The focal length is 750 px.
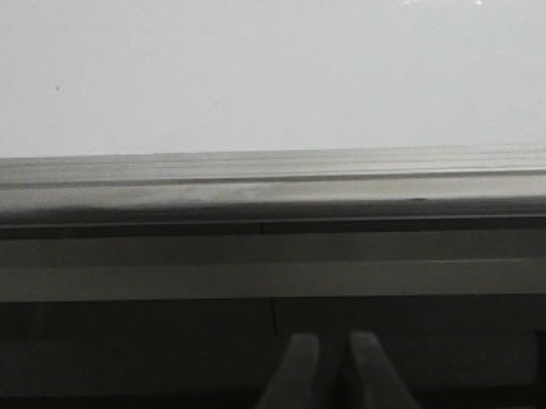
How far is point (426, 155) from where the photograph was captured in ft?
0.775

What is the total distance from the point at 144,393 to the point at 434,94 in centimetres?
21.3

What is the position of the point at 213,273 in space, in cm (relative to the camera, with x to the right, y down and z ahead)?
(-2.0, 2.4, 25.9)

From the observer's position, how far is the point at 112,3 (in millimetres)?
258

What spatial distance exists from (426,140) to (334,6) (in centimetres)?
5.5

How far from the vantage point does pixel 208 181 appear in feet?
0.800

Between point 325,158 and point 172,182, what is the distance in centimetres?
5.0

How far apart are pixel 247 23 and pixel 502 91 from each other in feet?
0.287

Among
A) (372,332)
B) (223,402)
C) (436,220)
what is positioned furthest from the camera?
(223,402)

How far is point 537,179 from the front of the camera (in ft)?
0.747

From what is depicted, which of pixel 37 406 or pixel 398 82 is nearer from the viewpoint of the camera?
pixel 398 82

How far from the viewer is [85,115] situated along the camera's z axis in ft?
0.836

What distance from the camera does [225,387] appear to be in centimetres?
36.1

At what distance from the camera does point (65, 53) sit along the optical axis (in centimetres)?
25.8

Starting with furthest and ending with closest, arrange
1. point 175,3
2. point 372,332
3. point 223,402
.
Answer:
point 223,402
point 372,332
point 175,3

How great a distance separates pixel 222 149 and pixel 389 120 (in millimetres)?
56

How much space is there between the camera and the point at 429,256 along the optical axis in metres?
0.245

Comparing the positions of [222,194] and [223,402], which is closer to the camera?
[222,194]

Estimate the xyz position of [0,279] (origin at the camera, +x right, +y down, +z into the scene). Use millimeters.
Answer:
(-94, 26, 271)

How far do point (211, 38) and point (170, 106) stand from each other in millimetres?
27

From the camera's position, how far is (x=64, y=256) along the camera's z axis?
0.260m

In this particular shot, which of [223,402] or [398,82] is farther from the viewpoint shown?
[223,402]

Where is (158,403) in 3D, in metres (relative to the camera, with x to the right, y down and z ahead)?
(-0.055, 0.096, 0.373)
